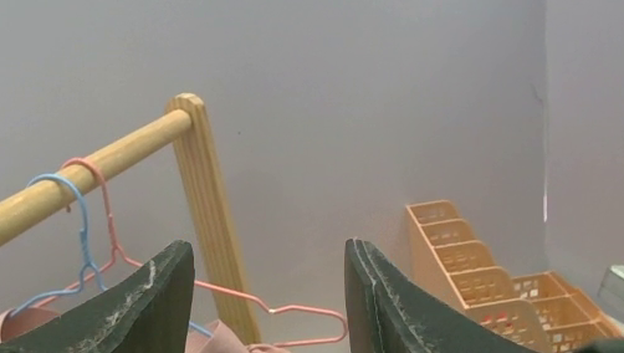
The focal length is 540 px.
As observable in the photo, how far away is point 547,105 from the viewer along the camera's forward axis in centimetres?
106.3

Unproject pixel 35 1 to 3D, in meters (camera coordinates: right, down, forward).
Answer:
(-0.337, -0.212, 0.643)

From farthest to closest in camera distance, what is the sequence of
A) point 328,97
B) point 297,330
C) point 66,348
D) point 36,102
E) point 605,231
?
1. point 605,231
2. point 297,330
3. point 328,97
4. point 36,102
5. point 66,348

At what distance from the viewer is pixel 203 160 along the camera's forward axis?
614 millimetres

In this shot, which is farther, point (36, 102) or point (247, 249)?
point (247, 249)

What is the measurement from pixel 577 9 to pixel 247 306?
2.469 feet

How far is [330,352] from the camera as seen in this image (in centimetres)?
98.9

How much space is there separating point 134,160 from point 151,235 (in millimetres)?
298

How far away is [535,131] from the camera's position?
1.073 m

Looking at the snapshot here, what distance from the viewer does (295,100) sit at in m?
0.827

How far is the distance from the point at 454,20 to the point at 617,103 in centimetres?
31.6

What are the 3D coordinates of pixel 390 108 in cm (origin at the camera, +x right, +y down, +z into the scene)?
(13.2, -11.3, 90.6)

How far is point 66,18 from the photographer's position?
2.173 ft

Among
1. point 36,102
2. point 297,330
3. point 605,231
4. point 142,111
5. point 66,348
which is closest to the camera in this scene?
point 66,348

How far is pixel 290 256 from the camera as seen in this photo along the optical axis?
0.897 meters

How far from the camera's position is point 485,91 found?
988 millimetres

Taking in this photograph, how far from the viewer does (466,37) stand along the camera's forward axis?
93.6cm

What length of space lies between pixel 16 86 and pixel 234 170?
312 mm

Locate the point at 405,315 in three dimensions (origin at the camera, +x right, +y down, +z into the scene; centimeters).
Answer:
(1.6, 2.3, 9.0)

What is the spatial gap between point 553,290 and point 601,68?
1.338 ft

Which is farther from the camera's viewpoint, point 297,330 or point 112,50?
point 297,330

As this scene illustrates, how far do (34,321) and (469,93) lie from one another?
2.557 feet

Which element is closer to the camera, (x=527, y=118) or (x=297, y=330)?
(x=297, y=330)
